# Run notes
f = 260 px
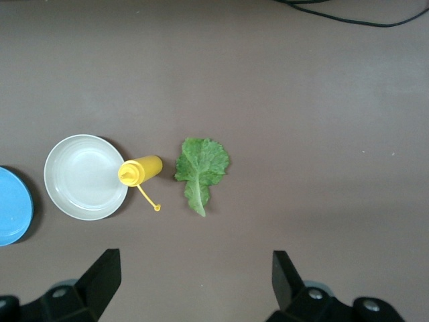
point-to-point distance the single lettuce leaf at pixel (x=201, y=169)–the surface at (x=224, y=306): 35 cm
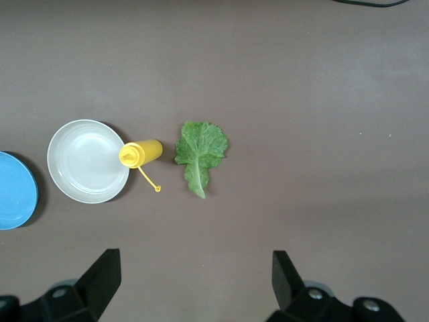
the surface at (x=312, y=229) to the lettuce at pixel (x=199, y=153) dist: 32 cm
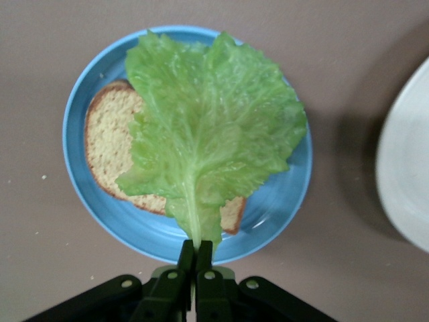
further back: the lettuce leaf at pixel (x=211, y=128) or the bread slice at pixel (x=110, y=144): the bread slice
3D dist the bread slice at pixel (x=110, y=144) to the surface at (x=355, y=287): 27 cm
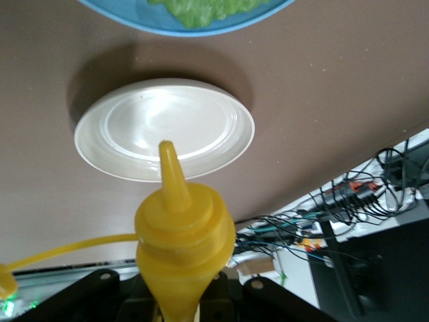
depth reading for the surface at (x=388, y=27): 24 cm
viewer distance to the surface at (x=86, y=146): 29 cm
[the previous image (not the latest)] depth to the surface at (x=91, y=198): 23 cm
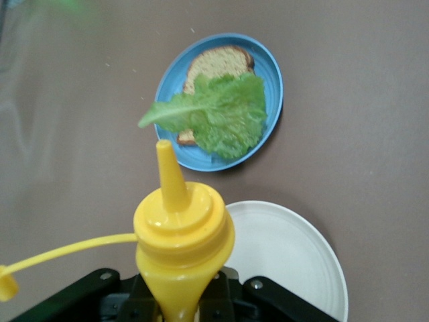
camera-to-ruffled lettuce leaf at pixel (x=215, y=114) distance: 34 cm
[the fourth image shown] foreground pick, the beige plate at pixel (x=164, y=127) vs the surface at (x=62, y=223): the beige plate at pixel (x=164, y=127)
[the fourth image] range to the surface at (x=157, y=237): 10 cm
